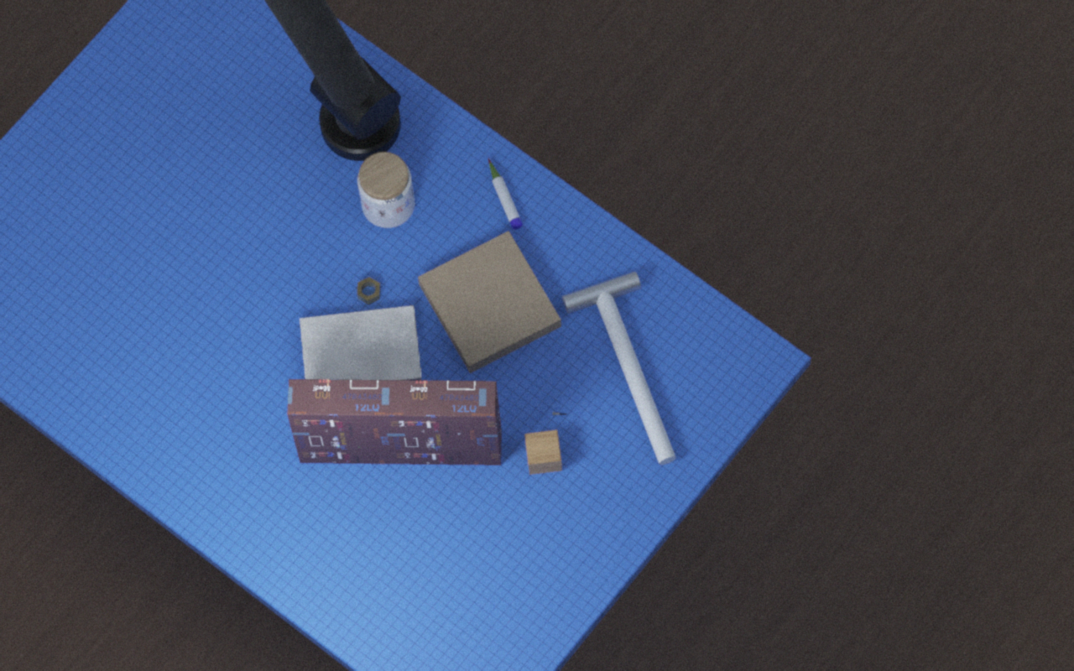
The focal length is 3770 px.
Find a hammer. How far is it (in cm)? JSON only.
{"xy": [625, 352], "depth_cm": 531.6}
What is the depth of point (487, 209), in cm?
543.0
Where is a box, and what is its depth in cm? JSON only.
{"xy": [489, 302], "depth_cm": 534.5}
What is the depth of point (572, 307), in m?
5.348
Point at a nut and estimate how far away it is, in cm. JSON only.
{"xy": [367, 283], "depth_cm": 538.2}
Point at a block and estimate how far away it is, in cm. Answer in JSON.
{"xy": [543, 452], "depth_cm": 524.4}
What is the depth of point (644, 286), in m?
5.379
